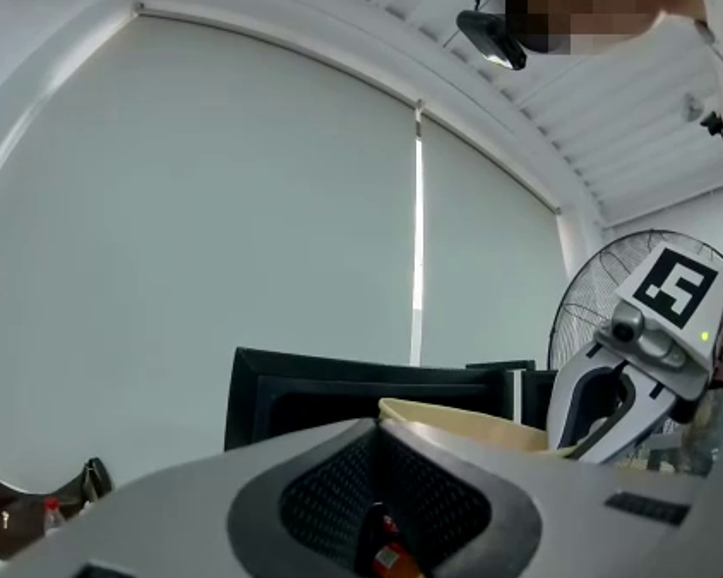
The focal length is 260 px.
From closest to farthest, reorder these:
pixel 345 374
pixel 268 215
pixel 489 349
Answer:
pixel 345 374 → pixel 268 215 → pixel 489 349

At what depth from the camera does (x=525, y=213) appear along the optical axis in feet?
5.60

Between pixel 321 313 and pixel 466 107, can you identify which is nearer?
pixel 321 313

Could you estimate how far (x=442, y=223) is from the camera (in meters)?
1.23

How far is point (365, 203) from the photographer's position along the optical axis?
41.26 inches

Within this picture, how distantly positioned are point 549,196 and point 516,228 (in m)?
0.76

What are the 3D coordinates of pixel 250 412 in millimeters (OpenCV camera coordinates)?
(-88, 97, 184)

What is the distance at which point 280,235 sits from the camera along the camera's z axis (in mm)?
856

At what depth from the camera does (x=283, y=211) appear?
34.65 inches

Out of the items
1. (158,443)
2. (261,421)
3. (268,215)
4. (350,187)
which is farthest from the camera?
(350,187)

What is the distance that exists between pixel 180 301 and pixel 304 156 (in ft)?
2.29

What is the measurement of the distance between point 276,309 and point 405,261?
55.8 cm

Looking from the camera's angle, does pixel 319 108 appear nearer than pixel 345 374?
No

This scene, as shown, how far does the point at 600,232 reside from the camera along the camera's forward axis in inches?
88.96

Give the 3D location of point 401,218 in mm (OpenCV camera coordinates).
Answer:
(177, -312, 1116)

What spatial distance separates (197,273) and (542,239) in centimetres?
221.0

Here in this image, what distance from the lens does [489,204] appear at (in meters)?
1.47

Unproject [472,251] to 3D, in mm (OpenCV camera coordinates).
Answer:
(579, -201, 1287)

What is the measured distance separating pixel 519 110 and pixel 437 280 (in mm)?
1563

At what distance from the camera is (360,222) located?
1016 millimetres

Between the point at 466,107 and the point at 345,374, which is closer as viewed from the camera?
the point at 345,374

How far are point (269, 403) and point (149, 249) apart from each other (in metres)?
0.76

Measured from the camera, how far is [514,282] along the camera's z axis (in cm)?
142.9
